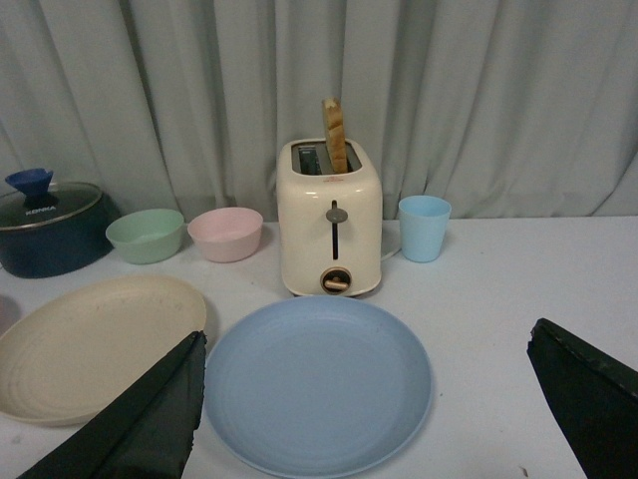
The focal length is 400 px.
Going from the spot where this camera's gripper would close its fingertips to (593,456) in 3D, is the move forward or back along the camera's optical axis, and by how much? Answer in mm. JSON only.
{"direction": "back", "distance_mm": 22}

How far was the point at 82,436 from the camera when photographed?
0.228 feet

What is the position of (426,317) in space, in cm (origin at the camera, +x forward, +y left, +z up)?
(49.8, -13.3, -9.2)

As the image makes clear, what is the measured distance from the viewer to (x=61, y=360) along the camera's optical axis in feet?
1.451

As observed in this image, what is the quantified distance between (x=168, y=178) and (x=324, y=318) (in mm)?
388

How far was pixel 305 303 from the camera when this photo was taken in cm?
48.6

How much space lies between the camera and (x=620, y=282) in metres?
0.549

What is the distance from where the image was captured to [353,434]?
1.165ft

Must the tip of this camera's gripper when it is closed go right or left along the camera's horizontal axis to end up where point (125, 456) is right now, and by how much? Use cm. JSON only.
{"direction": "left", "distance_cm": 4.3}

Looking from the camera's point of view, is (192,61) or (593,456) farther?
(192,61)

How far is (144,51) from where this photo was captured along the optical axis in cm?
57.1

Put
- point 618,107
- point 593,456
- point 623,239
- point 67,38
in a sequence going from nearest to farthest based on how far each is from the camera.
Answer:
point 593,456, point 67,38, point 618,107, point 623,239

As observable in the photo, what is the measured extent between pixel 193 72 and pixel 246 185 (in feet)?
0.619

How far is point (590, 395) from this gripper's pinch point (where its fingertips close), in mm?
51

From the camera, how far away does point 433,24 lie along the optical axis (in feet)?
1.769

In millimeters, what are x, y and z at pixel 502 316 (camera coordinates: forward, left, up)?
(495, -229, -91)

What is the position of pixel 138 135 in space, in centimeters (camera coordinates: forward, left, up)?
(62.7, 28.9, 17.3)

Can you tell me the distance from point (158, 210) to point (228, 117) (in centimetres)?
20.8

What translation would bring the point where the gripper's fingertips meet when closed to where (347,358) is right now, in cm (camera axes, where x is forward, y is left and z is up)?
(33.2, -2.2, -10.2)

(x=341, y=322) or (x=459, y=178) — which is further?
(x=459, y=178)

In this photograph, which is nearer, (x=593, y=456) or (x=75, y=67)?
(x=593, y=456)

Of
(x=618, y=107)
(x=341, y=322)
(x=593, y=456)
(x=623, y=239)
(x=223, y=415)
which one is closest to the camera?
(x=593, y=456)

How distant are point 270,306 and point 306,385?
0.109 meters

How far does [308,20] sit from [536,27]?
31.7 cm

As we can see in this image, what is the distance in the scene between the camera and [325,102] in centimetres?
51.9

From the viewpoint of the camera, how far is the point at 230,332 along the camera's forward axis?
1.450 feet

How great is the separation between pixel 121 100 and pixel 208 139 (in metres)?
0.139
